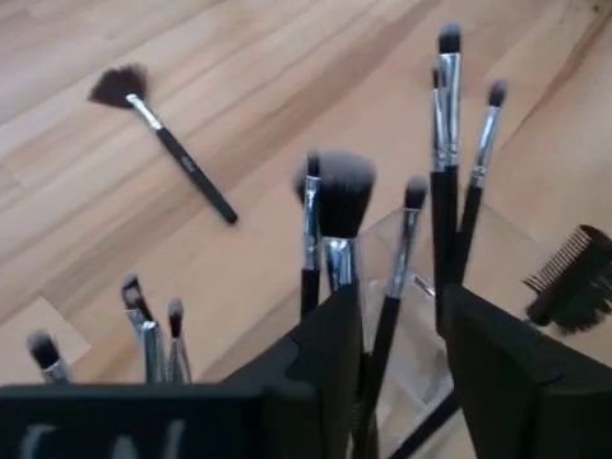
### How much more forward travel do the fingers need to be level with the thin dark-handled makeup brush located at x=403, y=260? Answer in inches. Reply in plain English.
Moving straight along its axis, the tool tip reaches the level of the thin dark-handled makeup brush located at x=403, y=260 after 1.0 in.

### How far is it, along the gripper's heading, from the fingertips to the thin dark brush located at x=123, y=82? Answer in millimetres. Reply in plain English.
Looking down the gripper's axis, the fingertips are behind the thin dark brush located at x=123, y=82 by 205 mm.

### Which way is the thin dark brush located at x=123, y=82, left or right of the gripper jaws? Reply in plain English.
To bring the tool in line with the thin dark brush located at x=123, y=82, nudge it left.

